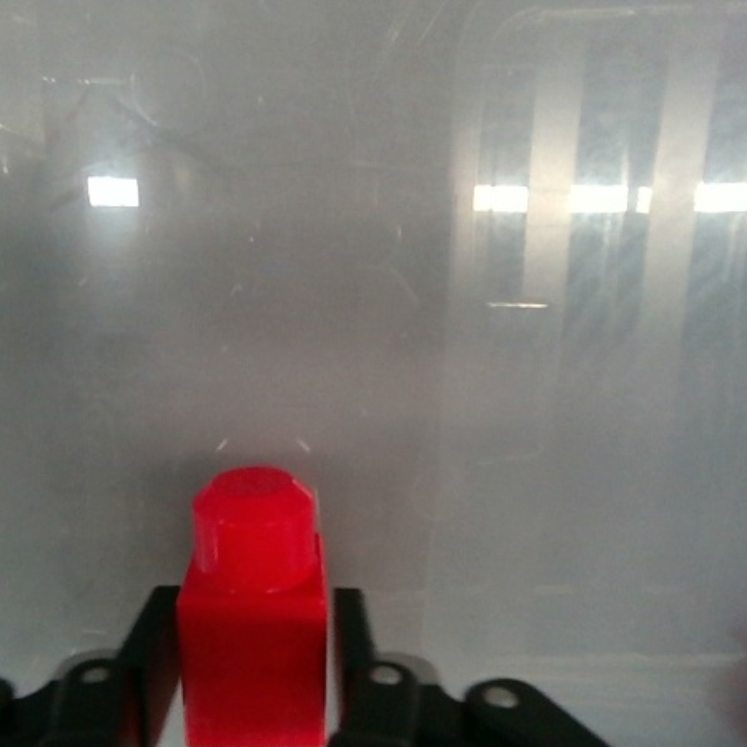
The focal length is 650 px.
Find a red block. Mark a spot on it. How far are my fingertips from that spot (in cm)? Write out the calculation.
Where the fingertips would meet: at (255, 650), depth ~ 16.4 cm
Red block: at (253, 639), depth ~ 12.9 cm
Forward = object depth - fingertip depth = 12.9 - 16.4 = -3.5 cm
Right of the fingertips ~ 0.2 cm
Down from the fingertips ~ -1.6 cm
Straight-line distance = sqrt(forward**2 + right**2 + down**2) = sqrt((-3.5)**2 + 0.2**2 + (-1.6)**2) = 3.9 cm
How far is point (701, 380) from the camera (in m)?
0.152
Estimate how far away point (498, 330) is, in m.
0.149
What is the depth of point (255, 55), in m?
0.133
